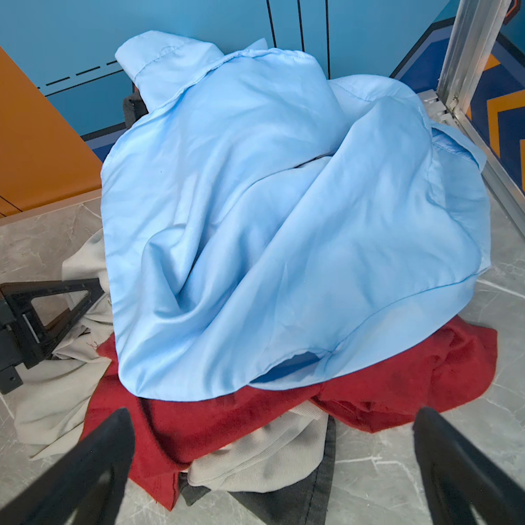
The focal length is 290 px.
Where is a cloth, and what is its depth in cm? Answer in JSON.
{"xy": [295, 206], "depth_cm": 22.4}
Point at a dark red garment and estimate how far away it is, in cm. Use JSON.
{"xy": [205, 421], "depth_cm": 23.3}
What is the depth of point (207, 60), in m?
0.317
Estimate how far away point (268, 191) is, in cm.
23.1
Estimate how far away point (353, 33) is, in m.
0.406
